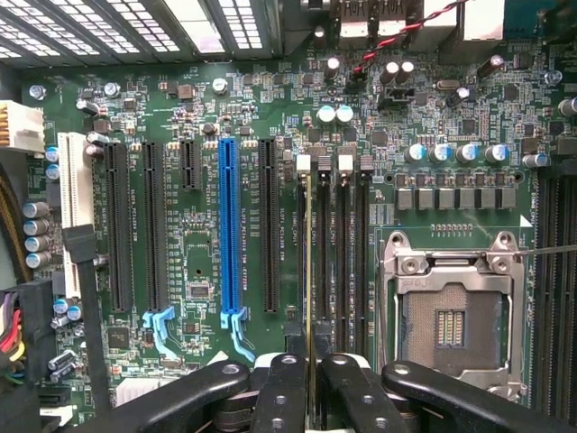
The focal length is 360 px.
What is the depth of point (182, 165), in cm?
18.2
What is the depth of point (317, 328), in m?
0.142
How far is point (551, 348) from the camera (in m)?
0.186
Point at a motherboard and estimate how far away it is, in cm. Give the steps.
Position in the image: (265, 200)
Endpoints: (52, 239), (536, 219)
Apparent span = √((536 - 52)² + (239 - 219)²) = 484 px
Real span ≈ 26.4 cm
Depth = focal length × real span / apparent span = 360 × 26.4 / 484 = 19.6 cm
